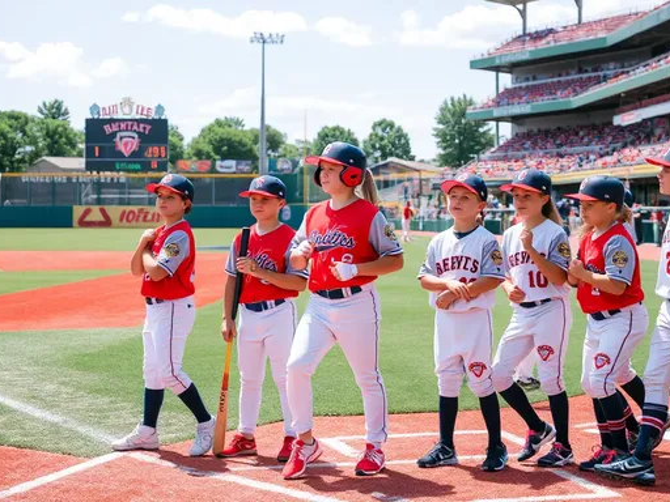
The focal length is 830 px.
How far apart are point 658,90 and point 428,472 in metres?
49.5

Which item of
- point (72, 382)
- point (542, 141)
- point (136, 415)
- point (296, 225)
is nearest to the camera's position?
point (136, 415)

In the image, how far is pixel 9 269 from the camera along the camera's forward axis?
70.2 ft

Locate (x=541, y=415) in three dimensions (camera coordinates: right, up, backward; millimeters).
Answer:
(1668, -1329, -6668)

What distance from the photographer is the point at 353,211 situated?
203 inches

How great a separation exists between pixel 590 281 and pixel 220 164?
6064 centimetres

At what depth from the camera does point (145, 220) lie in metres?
50.9

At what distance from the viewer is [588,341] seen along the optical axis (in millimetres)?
5178

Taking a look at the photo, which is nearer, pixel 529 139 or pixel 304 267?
pixel 304 267

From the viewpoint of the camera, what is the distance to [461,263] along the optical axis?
5231 millimetres

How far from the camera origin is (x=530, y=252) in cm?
520

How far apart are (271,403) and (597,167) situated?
41271mm

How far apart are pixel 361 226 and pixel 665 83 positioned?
46.9 m

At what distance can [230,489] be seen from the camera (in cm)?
478

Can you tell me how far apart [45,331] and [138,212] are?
4060 centimetres

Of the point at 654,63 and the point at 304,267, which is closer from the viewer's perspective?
the point at 304,267

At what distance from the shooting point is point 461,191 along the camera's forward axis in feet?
17.3

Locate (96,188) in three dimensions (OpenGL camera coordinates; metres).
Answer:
(-14.20, 3.70, -50.04)

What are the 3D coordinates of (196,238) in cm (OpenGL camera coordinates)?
(-635, 57, -3852)

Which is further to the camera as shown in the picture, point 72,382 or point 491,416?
point 72,382

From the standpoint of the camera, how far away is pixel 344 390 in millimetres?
7572

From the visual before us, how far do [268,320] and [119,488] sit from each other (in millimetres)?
1409

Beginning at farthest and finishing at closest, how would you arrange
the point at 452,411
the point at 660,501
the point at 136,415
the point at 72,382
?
the point at 72,382, the point at 136,415, the point at 452,411, the point at 660,501
